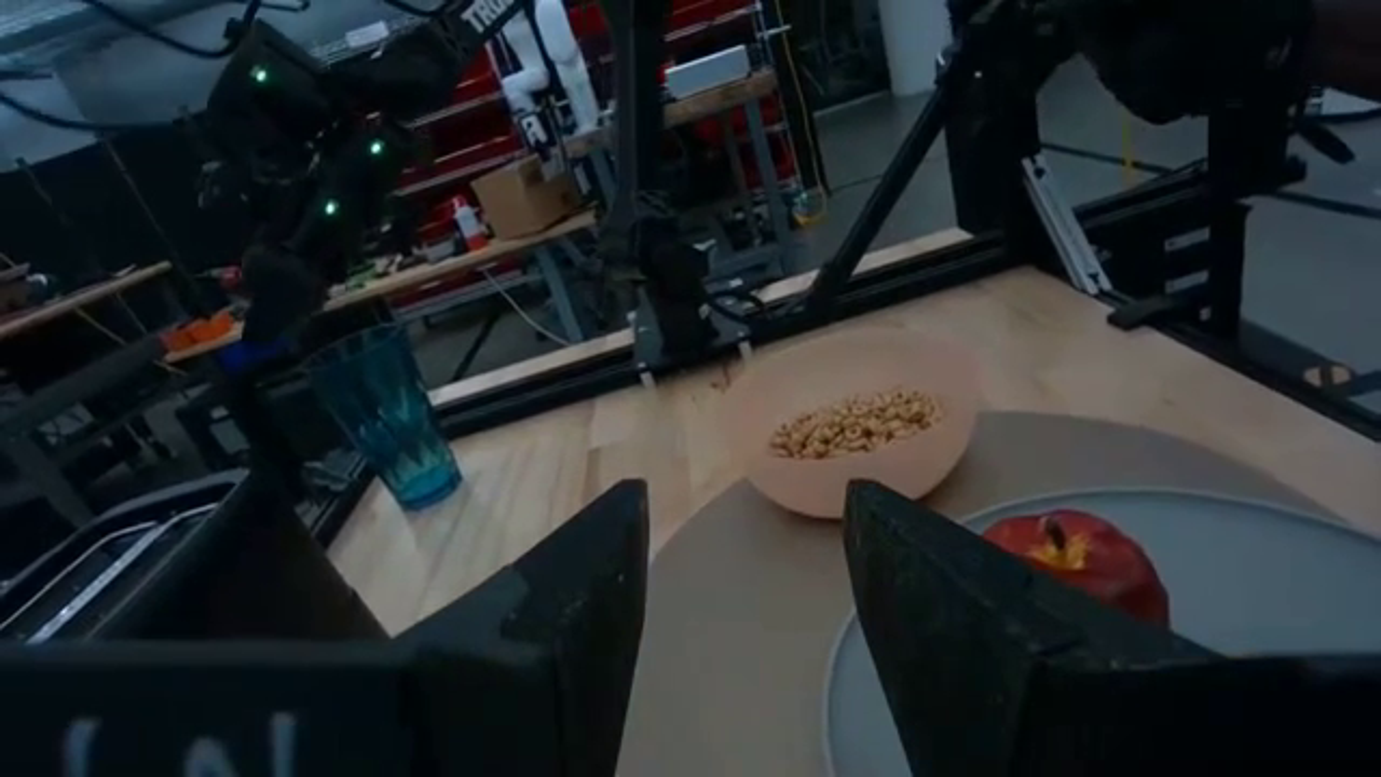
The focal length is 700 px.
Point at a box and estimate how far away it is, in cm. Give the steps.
Pixel: (525, 201)
Edge pixels: (484, 214), (572, 177)
Size in the image = √((572 − 484)² + (214 − 177)²) = 95 px
True size ≈ 36.7 cm
Depth = focal length × true size / size in the image = 700 × 36.7 / 95 = 270.4 cm
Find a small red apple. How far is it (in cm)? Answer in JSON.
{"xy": [1067, 540], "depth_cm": 26.4}
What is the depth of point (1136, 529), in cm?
35.4
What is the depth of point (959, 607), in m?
0.071
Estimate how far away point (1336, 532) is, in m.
0.312
